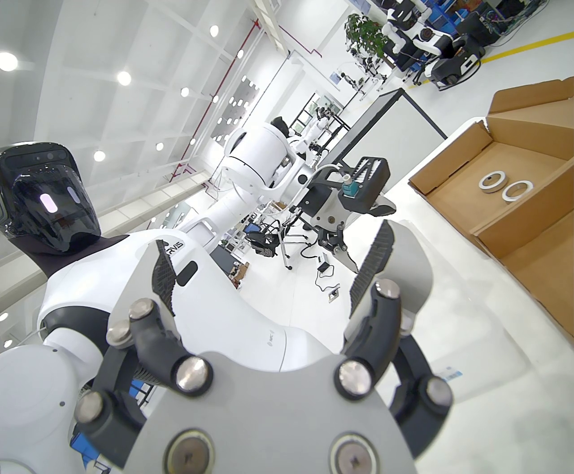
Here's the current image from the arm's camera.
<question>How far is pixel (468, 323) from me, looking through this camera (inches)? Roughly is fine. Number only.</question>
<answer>12</answer>
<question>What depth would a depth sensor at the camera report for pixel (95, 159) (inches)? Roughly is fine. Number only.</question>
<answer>150</answer>
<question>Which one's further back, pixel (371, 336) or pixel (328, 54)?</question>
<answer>pixel (328, 54)</answer>
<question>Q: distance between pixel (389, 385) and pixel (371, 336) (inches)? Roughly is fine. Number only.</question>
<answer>16</answer>
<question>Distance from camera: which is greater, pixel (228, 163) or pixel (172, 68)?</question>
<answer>pixel (172, 68)</answer>
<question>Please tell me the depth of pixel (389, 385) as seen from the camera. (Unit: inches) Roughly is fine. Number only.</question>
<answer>14</answer>
